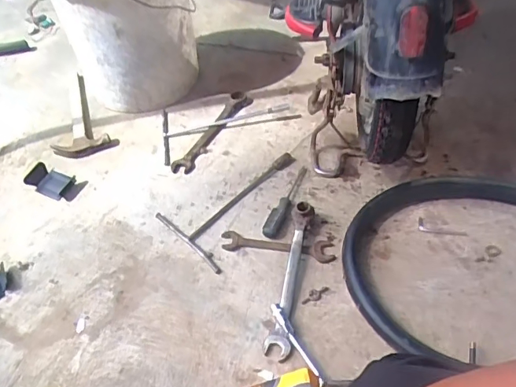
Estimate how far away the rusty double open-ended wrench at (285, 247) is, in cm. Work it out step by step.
Opposite edges: (222, 245), (336, 256)
Actual span across the view: about 20.1 cm
Span in pixels = sqrt((336 - 222)^2 + (256 - 245)^2) = 115 px
Focal length: about 480 px
Distance from the camera = focal length * actual span / span in pixels = 480 * 20.1 / 115 = 83.9 cm
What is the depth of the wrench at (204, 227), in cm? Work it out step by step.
Opposite edges: (289, 153), (196, 252)
Actual span across the view: about 26.2 cm
Span in pixels = sqrt((289 - 196)^2 + (252 - 153)^2) = 136 px
Distance from the camera = focal length * actual span / span in pixels = 480 * 26.2 / 136 = 92.5 cm
